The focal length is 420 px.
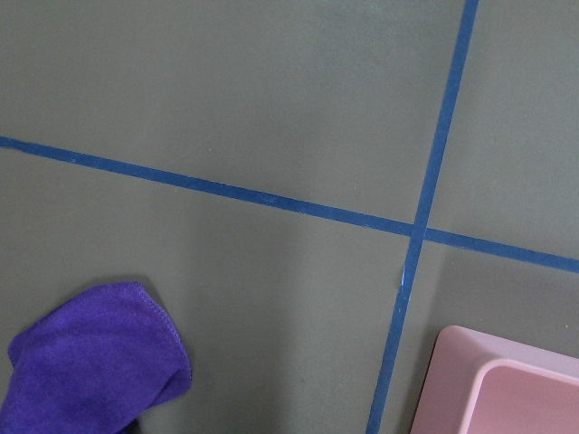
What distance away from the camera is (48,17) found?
1.141 feet

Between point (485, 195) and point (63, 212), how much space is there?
0.343 meters

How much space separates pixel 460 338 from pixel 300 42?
9.90 inches

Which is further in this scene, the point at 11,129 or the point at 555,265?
the point at 11,129

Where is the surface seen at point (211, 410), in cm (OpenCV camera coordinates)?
(-6.6, 16.1, 34.6)

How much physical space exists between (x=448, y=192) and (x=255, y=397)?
0.743ft

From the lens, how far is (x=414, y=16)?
325mm

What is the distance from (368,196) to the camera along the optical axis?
33.1 cm

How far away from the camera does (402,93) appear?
327 mm

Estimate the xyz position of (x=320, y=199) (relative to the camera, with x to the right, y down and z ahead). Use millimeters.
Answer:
(24, -13, 334)

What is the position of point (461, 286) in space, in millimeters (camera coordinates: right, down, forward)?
(134, 55, 327)

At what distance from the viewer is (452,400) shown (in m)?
0.255

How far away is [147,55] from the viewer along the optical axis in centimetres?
34.2

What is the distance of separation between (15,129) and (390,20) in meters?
0.321

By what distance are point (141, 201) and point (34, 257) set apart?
0.346 feet

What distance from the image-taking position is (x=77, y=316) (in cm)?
33.0

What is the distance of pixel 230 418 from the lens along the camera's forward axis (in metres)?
0.345

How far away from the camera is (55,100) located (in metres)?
0.349

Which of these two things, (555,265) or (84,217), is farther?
(84,217)

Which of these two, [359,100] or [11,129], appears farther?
[11,129]

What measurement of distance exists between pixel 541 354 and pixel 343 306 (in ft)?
0.471
